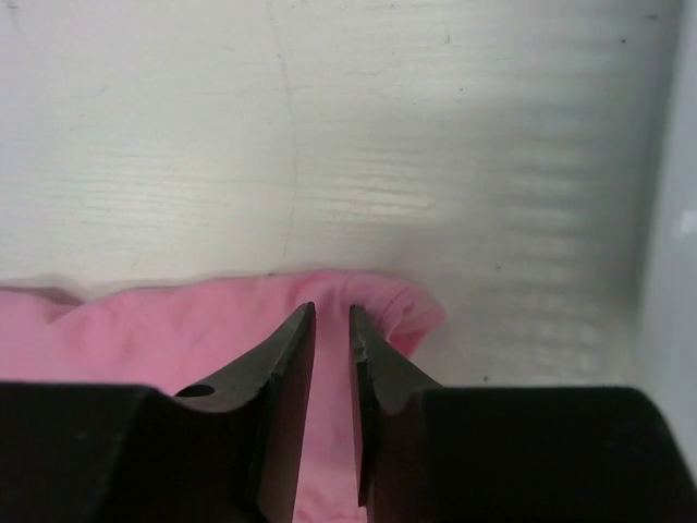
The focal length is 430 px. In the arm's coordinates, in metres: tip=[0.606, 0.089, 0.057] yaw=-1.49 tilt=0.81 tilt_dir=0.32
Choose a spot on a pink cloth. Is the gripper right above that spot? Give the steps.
Pink cloth: at (163, 338)
Going straight down, the gripper lands at: (344, 305)
Offset right in the image ~ -0.083 m
Offset up in the image ~ -0.019 m
Image right, in the arm's axes = (cos(yaw), sin(yaw)) = (cos(-1.49), sin(-1.49)) = (0.081, -0.997)
Image up, in the arm's axes = (-sin(yaw), cos(yaw)) = (0.997, 0.081)
Move = offset right * image right + offset up * image up = -0.083 * (0.081, -0.997) + (-0.019) * (0.997, 0.081) = (-0.026, 0.081) m
Goal = tip + move = (0.606, 0.089) + (-0.026, 0.081) = (0.580, 0.170) m
Length of the move = sqrt((-0.026)**2 + 0.081**2) = 0.085 m
Lined up (within 0.02 m)? 0.085 >= 0.02, so no
